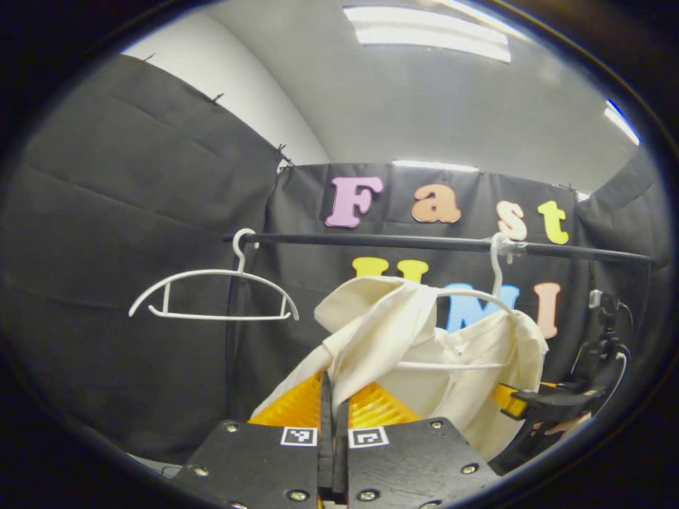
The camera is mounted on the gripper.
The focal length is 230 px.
camera range to the spot at pixel (405, 269) (meters):
0.95
camera range to the black rail at (417, 242) (meters):
0.31
camera range to the spot at pixel (198, 370) (meters):
0.72
camera range to the spot at pixel (220, 277) (meters):
0.92
camera range to the spot at pixel (361, 155) (meters):
2.89
camera range to the spot at pixel (397, 105) (meters):
1.85
the spot at pixel (477, 125) depth (from camera) (meters):
1.72
